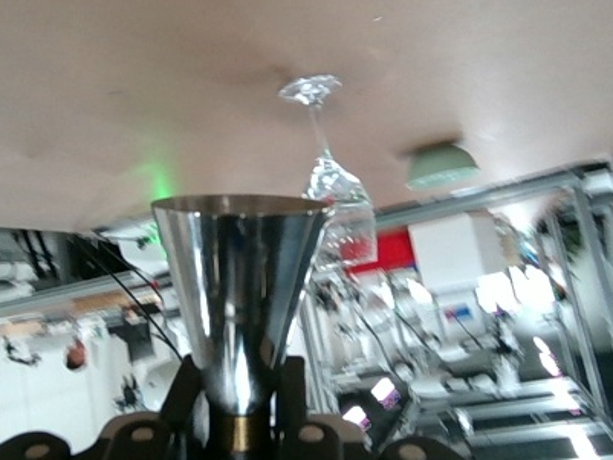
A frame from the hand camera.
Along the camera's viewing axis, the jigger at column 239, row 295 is 12.2 centimetres out.
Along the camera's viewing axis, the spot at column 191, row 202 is 13.2 centimetres out.
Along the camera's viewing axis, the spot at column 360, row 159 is 105.9 centimetres out.
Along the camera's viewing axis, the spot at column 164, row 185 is 95.8 centimetres out.
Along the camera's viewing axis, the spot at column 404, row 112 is 81.7 centimetres out.
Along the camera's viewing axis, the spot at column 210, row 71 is 53.8 centimetres out.
